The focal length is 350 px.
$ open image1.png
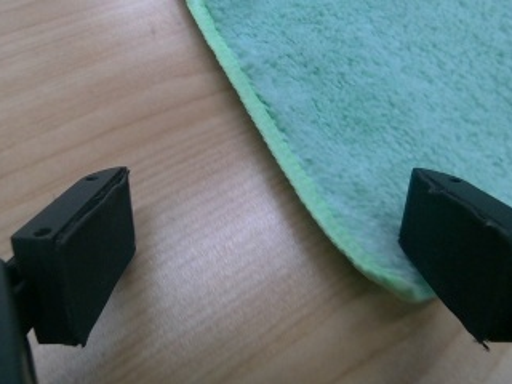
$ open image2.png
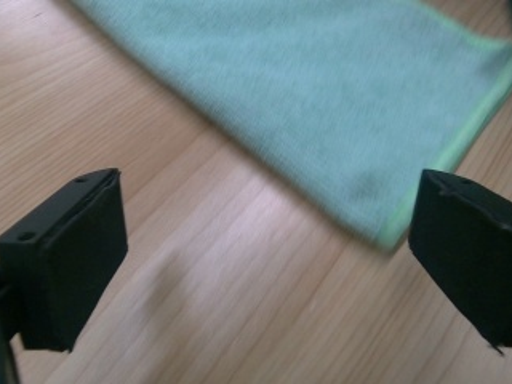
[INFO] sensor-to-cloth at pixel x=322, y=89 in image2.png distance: 15 centimeters.
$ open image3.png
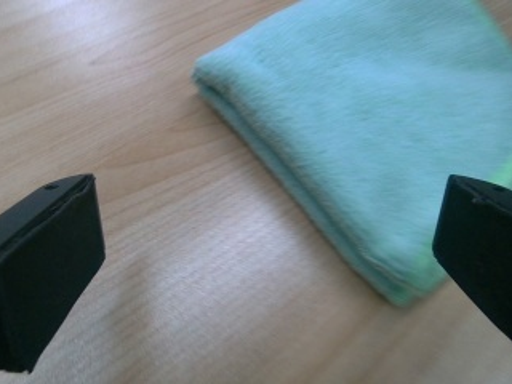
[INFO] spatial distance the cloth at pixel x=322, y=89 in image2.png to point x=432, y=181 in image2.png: 8 centimeters.
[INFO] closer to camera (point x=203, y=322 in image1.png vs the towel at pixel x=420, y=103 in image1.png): Point x=203, y=322 in image1.png.
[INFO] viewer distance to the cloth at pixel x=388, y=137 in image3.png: 12 centimeters.
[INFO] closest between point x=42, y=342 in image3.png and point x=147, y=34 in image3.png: Point x=42, y=342 in image3.png.
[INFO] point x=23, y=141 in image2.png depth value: 14 centimeters.
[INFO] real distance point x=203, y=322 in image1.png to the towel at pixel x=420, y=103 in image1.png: 10 centimeters.
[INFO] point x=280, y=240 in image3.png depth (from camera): 13 centimeters.
